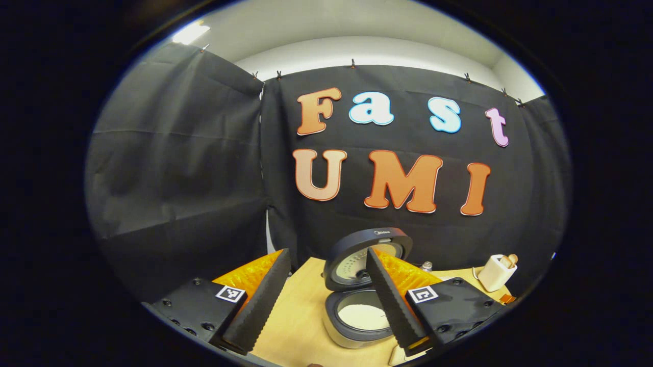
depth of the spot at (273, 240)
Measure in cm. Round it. About 105 centimeters
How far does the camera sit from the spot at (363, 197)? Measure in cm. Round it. About 78 centimeters
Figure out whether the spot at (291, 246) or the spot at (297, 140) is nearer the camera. The spot at (297, 140)
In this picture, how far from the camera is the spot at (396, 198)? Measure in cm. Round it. About 72 centimeters
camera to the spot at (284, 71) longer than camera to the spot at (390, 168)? Yes
